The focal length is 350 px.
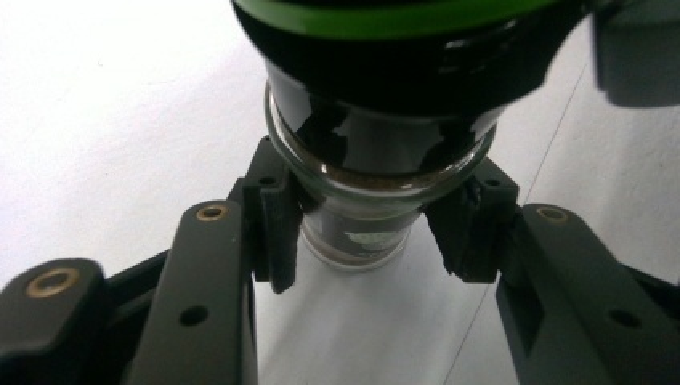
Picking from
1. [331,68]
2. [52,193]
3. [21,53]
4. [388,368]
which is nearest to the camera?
[331,68]

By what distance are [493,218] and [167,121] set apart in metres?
0.140

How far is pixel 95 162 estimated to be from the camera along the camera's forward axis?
14.2cm

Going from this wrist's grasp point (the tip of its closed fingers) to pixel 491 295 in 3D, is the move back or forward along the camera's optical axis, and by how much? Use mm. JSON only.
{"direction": "forward", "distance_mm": 19}

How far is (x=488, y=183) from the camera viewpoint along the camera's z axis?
6.5 cm

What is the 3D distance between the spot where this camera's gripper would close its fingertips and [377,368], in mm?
65

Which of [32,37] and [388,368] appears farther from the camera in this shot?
[32,37]

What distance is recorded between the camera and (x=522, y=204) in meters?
0.139

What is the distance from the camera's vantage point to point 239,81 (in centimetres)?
16.0

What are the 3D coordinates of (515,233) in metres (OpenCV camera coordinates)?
(0.027, 0.006, 0.054)

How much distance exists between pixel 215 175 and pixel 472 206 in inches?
4.28

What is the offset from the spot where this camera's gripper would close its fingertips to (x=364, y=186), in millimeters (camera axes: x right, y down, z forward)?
(-1, 4, -54)

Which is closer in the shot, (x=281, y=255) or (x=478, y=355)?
(x=281, y=255)

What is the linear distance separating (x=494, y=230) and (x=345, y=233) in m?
0.031

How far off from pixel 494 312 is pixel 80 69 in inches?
8.04

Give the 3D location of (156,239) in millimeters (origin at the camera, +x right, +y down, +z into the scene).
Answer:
(-70, 18, 131)

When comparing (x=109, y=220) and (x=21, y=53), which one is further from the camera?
(x=21, y=53)

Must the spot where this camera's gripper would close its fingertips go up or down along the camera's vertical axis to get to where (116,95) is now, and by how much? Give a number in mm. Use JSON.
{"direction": "up", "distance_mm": 39}

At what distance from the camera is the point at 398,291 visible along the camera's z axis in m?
0.126

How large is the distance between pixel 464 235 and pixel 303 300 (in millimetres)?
75

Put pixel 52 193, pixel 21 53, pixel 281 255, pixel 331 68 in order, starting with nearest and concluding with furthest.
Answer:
1. pixel 331 68
2. pixel 281 255
3. pixel 52 193
4. pixel 21 53

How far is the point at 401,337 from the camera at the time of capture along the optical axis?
0.394 feet

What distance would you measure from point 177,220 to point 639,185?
189 millimetres

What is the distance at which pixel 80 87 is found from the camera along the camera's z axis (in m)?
0.156

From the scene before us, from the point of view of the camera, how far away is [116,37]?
0.548 feet

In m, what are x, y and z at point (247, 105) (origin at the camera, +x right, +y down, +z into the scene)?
(-0.041, -0.039, 0.155)

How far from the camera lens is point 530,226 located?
0.050 metres
